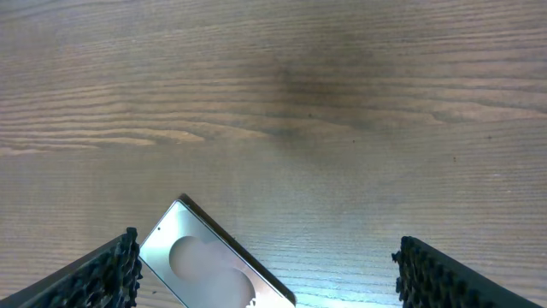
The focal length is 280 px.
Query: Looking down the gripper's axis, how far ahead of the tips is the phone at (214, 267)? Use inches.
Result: 5.1
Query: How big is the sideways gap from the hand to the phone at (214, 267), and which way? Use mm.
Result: left: 62
